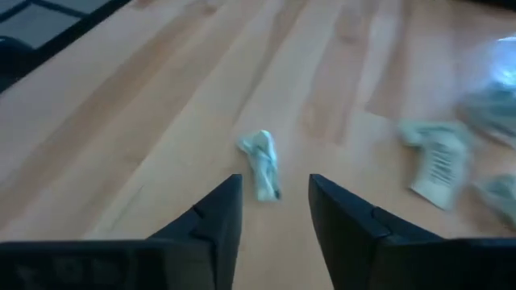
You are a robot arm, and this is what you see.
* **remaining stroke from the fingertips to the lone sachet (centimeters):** 7.1
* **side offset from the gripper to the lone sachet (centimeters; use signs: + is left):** +0.7
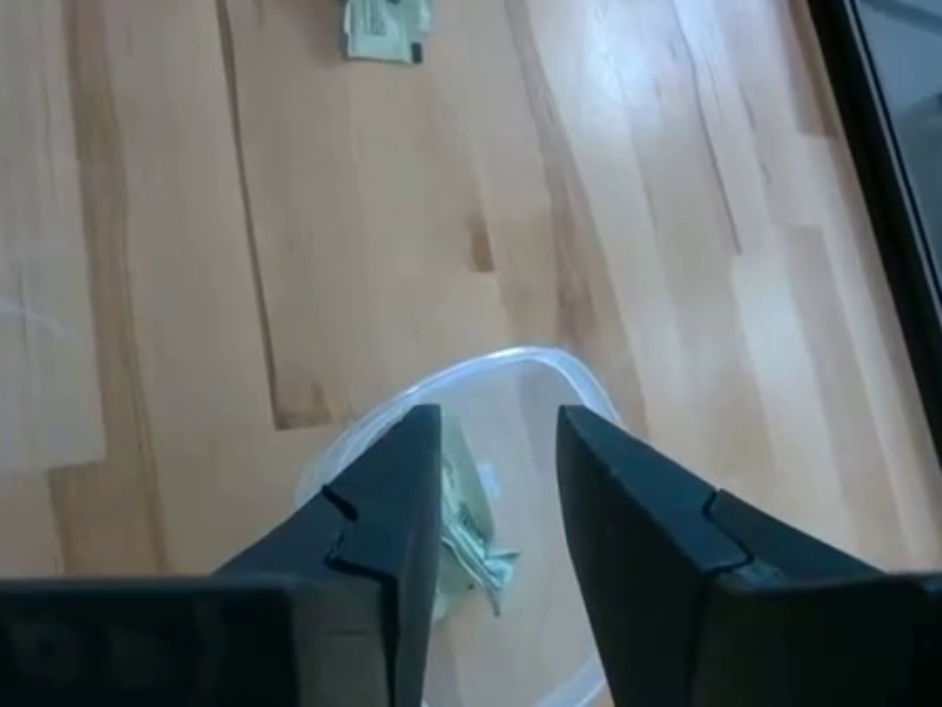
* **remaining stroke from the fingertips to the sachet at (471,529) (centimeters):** 8.6
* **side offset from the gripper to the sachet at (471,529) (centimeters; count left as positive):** +0.3
